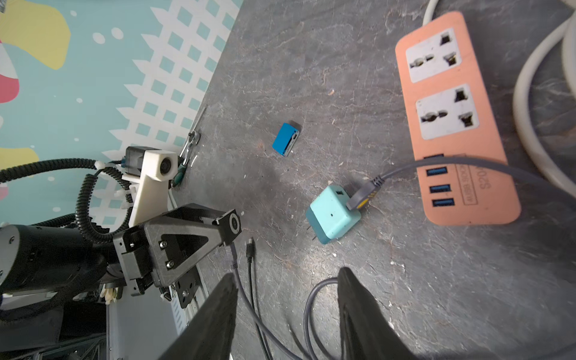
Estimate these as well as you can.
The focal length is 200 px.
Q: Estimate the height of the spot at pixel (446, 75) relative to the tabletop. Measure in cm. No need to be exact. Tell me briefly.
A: The spot at pixel (446, 75) is 3 cm above the tabletop.
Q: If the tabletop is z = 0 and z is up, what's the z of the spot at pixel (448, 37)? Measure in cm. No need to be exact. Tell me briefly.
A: The spot at pixel (448, 37) is 3 cm above the tabletop.
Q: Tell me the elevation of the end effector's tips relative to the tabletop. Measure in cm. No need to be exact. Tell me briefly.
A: The fingertips are 14 cm off the tabletop.
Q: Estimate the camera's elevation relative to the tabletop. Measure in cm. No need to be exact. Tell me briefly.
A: The lens's height over the tabletop is 22 cm.
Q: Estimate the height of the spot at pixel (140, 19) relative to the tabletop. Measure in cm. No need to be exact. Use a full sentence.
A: Measured up from the tabletop, the spot at pixel (140, 19) is at 16 cm.
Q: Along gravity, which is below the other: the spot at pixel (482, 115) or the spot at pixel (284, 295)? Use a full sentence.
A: Of the spot at pixel (482, 115) and the spot at pixel (284, 295), the spot at pixel (284, 295) is lower.
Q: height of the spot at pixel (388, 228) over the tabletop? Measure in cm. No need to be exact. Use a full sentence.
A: Measured up from the tabletop, the spot at pixel (388, 228) is at 0 cm.
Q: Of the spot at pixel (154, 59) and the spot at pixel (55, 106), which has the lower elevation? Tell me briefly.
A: The one that's lower is the spot at pixel (154, 59).
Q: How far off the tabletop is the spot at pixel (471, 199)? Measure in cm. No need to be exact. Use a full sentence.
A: Relative to the tabletop, the height of the spot at pixel (471, 199) is 3 cm.
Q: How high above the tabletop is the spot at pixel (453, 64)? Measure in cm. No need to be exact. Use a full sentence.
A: Measured up from the tabletop, the spot at pixel (453, 64) is at 3 cm.
